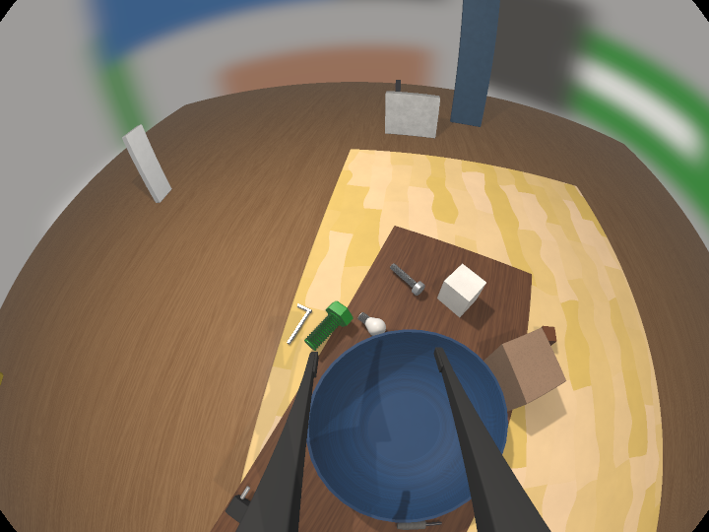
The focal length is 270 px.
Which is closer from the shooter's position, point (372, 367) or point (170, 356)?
point (372, 367)

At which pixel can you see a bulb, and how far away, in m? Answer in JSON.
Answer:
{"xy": [372, 324], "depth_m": 0.315}

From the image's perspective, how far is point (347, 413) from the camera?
0.843 feet

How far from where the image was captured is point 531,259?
0.393 metres

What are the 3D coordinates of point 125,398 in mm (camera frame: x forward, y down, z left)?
(843, 640, 1107)

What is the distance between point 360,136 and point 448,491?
243.6cm

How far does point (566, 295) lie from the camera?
1.130ft

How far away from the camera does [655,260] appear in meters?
1.205

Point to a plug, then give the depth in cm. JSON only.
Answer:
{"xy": [416, 525], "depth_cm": 17.5}

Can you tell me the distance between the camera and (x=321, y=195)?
165.4cm

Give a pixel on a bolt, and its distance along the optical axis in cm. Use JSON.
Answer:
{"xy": [328, 324], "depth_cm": 31.4}

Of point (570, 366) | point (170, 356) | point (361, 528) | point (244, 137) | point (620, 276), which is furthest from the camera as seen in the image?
point (244, 137)

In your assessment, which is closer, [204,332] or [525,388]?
[525,388]

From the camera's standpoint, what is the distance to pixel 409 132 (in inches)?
85.40

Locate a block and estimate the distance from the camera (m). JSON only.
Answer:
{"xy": [461, 290], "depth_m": 0.314}

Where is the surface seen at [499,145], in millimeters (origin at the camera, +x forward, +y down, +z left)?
(2137, -1162, -1399)

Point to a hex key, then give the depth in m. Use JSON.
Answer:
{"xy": [300, 323], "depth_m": 0.338}

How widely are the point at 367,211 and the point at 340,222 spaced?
56 mm

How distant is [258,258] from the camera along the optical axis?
134.7 centimetres

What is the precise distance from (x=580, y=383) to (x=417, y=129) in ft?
7.681

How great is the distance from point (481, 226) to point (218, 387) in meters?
1.089

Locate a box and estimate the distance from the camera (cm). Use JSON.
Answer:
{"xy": [526, 368], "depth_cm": 23.0}

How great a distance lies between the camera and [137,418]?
31.28 inches
